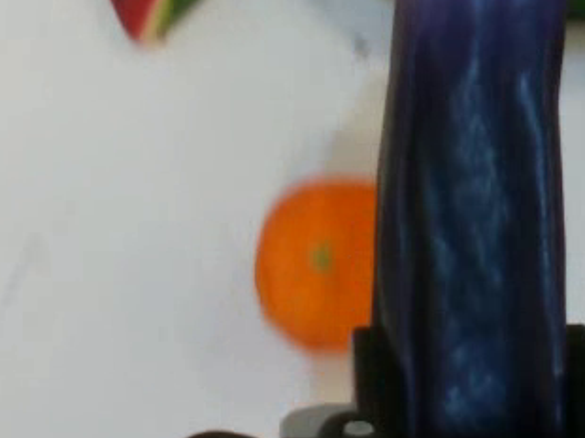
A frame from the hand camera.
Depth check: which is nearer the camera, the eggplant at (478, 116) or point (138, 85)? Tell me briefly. Should be the eggplant at (478, 116).
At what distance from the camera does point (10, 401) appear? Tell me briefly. It's about 44.9 centimetres away.
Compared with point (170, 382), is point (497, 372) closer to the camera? yes
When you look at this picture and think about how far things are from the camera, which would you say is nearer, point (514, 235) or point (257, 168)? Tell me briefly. Point (514, 235) is in front.
